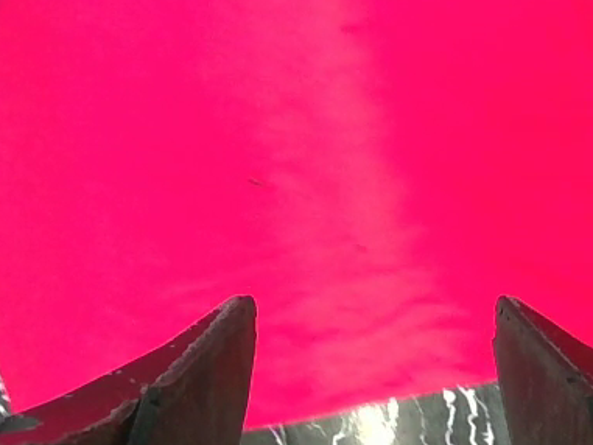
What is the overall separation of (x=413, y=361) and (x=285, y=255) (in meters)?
0.115

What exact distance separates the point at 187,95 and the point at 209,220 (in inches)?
3.59

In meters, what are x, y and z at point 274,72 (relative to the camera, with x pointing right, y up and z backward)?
(-0.014, 0.104, -0.428)

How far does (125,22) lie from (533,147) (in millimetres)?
309

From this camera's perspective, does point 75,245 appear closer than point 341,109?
No

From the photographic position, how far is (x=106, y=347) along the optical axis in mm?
500

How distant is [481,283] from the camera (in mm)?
380

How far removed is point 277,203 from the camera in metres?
0.435

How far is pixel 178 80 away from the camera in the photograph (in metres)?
0.457

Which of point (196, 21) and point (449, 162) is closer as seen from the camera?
point (449, 162)

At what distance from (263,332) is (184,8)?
0.239 m

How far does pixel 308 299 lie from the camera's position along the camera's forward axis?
1.410 ft

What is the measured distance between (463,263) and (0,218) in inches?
14.96

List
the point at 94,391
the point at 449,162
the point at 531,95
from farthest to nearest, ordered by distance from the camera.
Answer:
the point at 449,162, the point at 531,95, the point at 94,391

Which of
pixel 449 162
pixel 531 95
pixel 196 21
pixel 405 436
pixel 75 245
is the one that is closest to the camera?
pixel 531 95

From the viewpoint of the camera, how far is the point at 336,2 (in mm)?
407

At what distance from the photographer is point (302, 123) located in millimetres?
424

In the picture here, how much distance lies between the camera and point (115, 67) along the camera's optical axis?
1.566 feet

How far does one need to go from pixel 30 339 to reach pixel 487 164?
396 millimetres

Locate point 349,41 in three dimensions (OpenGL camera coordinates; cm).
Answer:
(3.6, 12.1, -40.6)

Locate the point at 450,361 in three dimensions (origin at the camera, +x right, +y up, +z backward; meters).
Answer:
(0.102, -0.092, -0.392)

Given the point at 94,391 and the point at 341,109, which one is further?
the point at 341,109

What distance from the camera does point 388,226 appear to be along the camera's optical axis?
0.404 meters
